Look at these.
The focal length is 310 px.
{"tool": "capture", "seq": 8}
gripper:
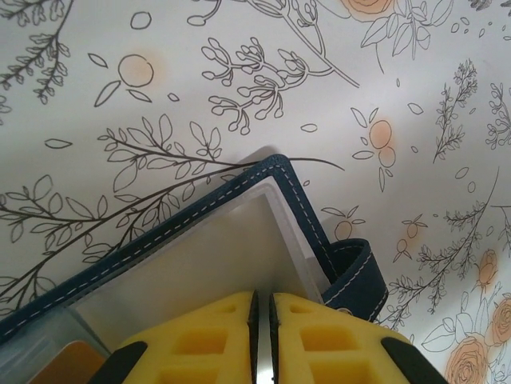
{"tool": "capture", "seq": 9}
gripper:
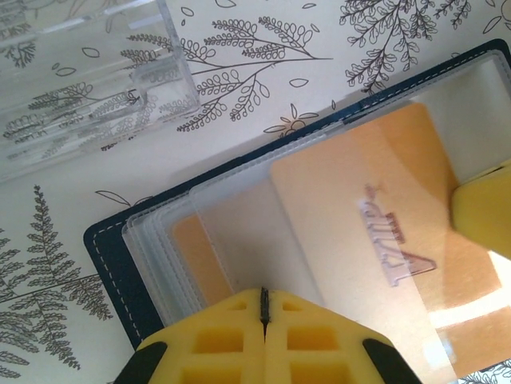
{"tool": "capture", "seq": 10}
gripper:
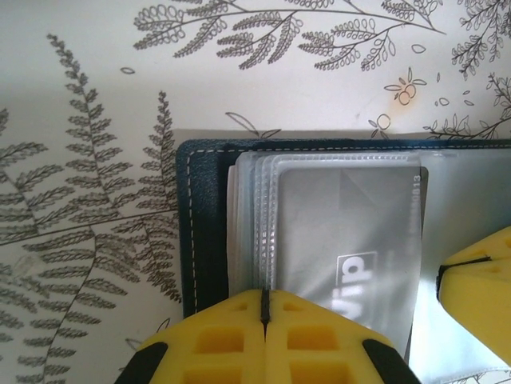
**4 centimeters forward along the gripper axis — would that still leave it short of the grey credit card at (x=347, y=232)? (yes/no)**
no

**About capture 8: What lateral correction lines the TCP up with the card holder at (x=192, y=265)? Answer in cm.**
left: 2.2 centimeters

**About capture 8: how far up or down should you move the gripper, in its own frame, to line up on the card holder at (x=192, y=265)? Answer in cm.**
up: 1.1 centimeters

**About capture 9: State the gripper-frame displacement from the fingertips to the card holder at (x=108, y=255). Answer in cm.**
left: 5.1 centimeters; up: 0.9 centimeters; forward: 1.3 centimeters

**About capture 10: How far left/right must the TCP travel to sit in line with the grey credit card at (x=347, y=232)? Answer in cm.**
right: 2.8 centimeters

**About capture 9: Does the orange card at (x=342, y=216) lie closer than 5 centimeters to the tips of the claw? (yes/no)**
yes

